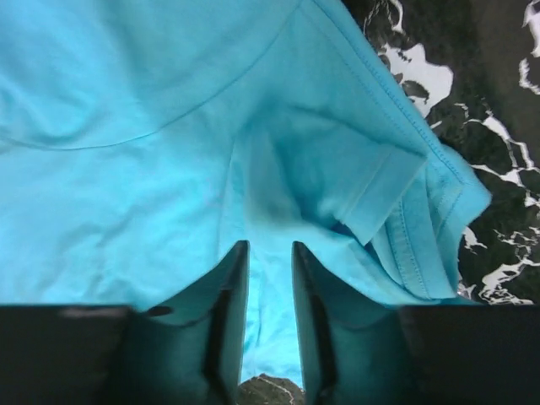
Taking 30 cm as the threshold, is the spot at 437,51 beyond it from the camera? No
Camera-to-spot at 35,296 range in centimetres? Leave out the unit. 27.9
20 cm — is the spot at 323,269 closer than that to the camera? Yes
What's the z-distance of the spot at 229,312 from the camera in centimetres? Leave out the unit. 8.4
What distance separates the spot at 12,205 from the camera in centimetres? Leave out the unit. 23.1
